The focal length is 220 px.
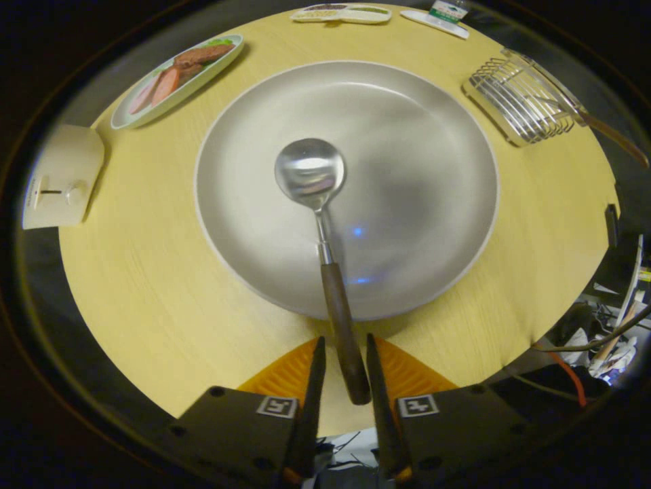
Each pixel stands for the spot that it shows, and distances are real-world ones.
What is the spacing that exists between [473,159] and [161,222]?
270mm

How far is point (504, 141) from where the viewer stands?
14.5cm

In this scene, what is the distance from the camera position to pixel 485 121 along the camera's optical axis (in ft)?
0.479

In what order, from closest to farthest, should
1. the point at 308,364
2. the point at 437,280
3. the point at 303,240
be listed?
the point at 308,364, the point at 437,280, the point at 303,240

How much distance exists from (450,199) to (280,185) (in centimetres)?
12.3

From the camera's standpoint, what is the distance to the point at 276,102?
0.142m

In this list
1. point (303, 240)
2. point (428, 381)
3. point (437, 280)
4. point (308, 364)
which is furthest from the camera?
point (303, 240)

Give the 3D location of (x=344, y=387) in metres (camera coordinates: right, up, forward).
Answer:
(0.013, -0.147, 0.161)

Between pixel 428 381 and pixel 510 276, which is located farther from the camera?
pixel 510 276

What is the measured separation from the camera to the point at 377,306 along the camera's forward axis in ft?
0.420

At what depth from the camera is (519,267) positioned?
0.483 feet

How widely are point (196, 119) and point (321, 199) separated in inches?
6.72

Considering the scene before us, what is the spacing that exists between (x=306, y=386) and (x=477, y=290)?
15.7 cm

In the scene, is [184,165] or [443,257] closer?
[443,257]

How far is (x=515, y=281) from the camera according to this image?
148mm

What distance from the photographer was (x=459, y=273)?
0.120 m

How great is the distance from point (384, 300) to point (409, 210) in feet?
0.244

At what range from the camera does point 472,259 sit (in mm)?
119

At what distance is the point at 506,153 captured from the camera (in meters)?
0.146

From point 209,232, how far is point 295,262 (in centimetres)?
6.1

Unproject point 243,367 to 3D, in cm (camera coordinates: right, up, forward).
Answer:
(-7.9, -12.7, 16.5)

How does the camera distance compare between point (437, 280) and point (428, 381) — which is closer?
point (428, 381)

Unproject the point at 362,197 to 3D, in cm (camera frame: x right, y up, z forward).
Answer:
(2.5, 3.8, 15.1)
